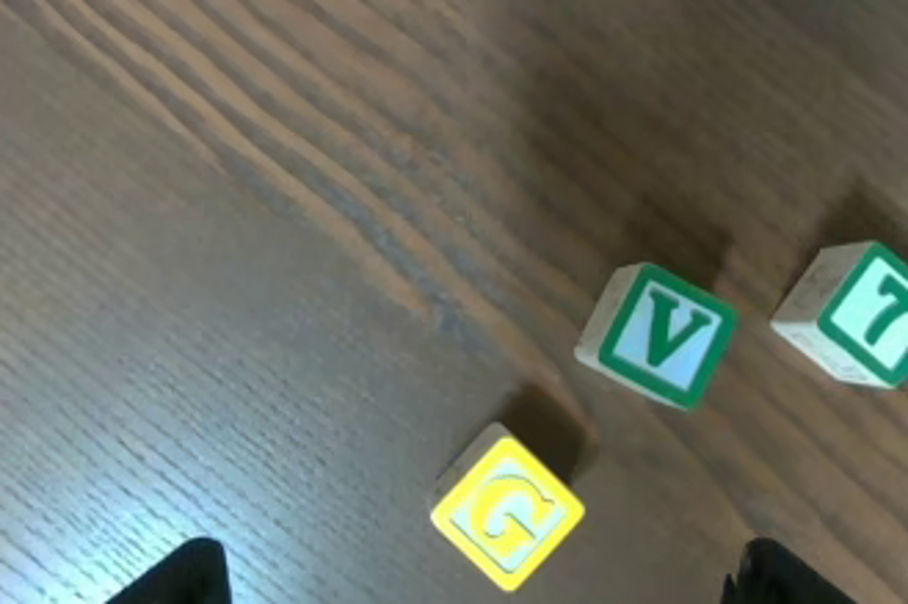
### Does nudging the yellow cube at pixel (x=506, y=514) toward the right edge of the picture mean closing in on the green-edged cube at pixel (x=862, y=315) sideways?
yes

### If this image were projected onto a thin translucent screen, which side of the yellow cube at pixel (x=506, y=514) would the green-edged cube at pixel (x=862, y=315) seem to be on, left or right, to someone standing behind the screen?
left

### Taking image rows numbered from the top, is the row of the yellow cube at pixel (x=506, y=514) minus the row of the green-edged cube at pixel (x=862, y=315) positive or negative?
positive

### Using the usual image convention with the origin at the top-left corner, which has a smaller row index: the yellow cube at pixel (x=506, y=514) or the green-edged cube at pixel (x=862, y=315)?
the green-edged cube

